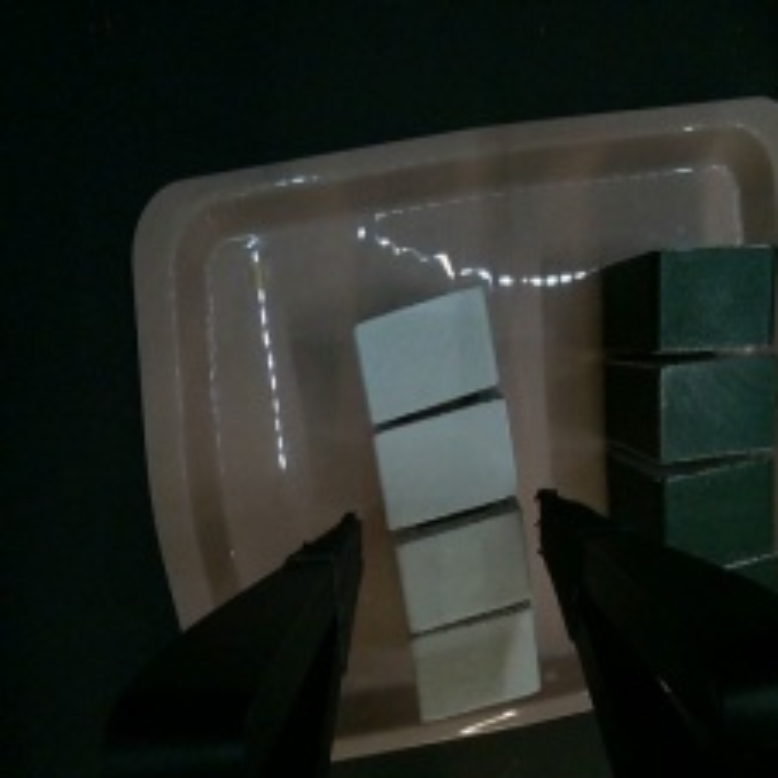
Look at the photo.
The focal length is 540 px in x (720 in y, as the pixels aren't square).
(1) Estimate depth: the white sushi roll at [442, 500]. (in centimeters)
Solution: about 14.1 cm
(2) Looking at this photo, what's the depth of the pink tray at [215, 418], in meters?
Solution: about 0.171 m
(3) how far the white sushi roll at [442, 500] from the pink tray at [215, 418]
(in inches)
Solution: about 3.2 in
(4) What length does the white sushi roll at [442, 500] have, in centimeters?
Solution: about 3.3 cm
